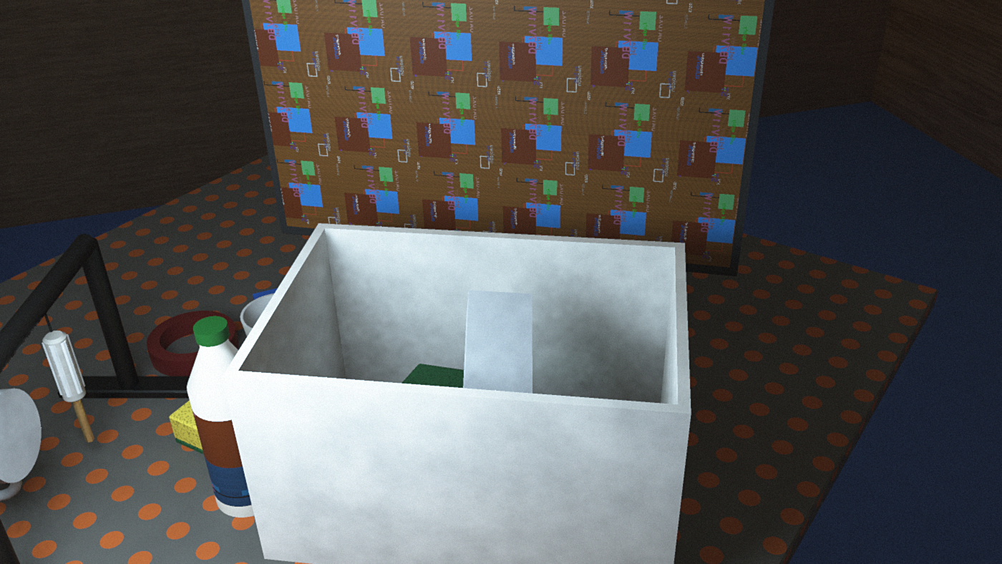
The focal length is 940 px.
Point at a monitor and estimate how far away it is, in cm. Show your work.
Location: (515, 116)
Endpoints: (265, 138), (755, 138)
Size in the image = 755 - 265 = 490 px
Actual size ~ 54.6 cm
Depth = focal length * actual size / size in the image = 940 * 54.6 / 490 = 104.7 cm
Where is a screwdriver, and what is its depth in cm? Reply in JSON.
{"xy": [67, 375], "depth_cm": 93.3}
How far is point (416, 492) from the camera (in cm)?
81.0
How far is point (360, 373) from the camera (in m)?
1.078
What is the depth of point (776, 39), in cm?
374.1
